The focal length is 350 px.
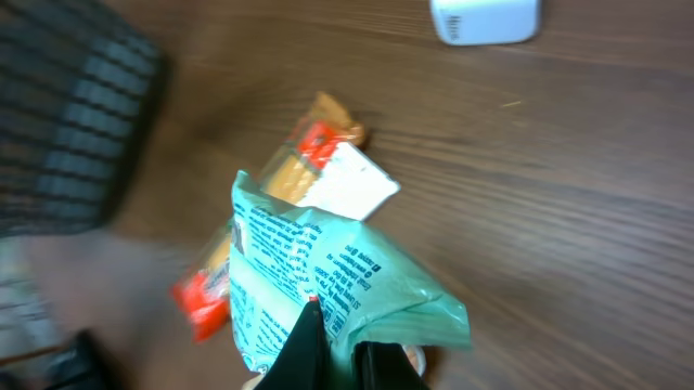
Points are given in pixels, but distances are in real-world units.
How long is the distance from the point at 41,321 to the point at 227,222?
487mm

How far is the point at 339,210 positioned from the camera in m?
0.361

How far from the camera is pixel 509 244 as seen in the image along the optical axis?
0.990ft

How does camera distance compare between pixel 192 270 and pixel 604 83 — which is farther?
pixel 192 270

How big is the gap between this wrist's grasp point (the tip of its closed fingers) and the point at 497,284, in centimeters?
24.7

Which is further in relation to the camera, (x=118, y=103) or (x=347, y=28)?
(x=118, y=103)

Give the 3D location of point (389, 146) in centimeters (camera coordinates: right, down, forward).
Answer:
(4.9, -5.0, 37.8)

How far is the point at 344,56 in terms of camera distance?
0.437 m

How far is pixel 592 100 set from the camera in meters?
0.294

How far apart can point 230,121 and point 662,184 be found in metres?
0.487

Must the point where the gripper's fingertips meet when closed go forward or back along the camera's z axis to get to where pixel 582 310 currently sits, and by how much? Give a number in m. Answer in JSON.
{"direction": "forward", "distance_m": 0.172}

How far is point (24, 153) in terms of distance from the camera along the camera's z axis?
46.8 cm

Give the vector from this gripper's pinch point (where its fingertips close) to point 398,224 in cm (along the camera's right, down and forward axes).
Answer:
(5.5, -0.3, 25.9)

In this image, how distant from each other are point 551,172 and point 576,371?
155mm

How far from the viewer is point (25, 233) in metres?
0.519

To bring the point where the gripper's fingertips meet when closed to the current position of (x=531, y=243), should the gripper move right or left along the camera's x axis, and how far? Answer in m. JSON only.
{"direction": "right", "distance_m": 0.158}

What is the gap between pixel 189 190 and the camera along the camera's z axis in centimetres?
52.6

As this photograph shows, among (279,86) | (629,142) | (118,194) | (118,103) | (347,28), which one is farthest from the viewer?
(118,194)

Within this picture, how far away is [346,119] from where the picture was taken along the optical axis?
1.238ft

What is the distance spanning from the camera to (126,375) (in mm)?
502

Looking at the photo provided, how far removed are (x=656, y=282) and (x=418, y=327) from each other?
0.881 feet

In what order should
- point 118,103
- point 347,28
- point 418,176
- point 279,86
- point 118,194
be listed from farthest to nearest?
point 118,194, point 118,103, point 279,86, point 347,28, point 418,176

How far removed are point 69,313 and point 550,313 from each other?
28.83 inches

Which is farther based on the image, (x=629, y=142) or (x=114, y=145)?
(x=114, y=145)

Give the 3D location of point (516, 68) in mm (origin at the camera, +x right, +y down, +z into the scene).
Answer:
(164, -118, 331)

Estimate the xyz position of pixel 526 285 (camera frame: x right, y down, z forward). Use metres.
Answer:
(0.151, 0.076, 0.288)

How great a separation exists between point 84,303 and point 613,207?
2.464 ft
